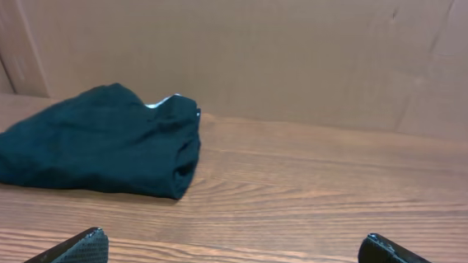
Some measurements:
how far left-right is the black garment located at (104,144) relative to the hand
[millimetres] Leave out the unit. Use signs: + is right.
-193
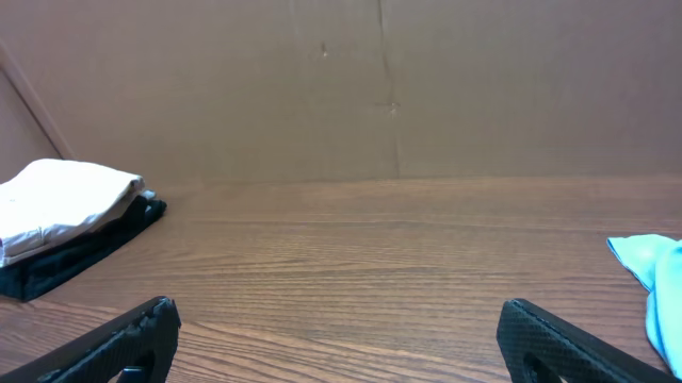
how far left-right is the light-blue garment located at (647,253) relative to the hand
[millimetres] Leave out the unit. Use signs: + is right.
317
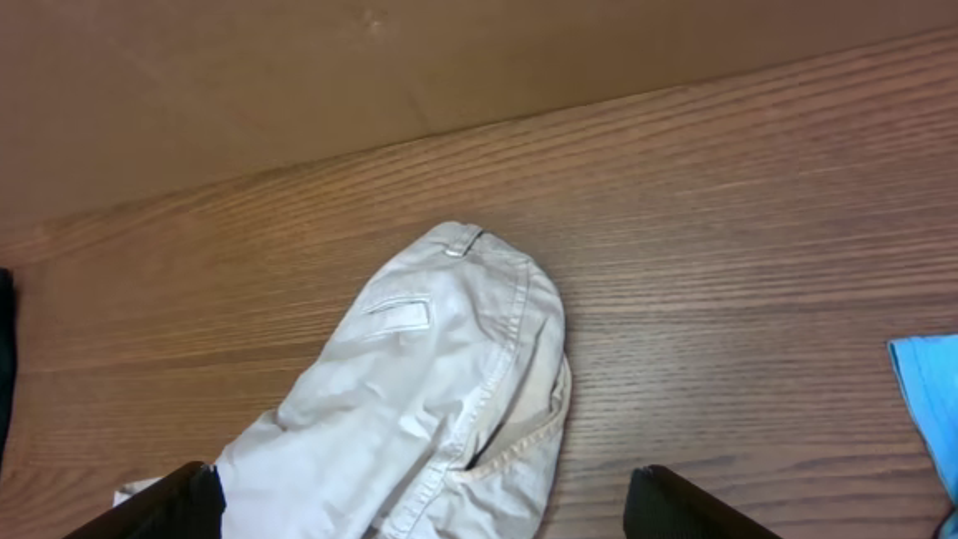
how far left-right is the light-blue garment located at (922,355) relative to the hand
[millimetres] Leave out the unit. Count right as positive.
276
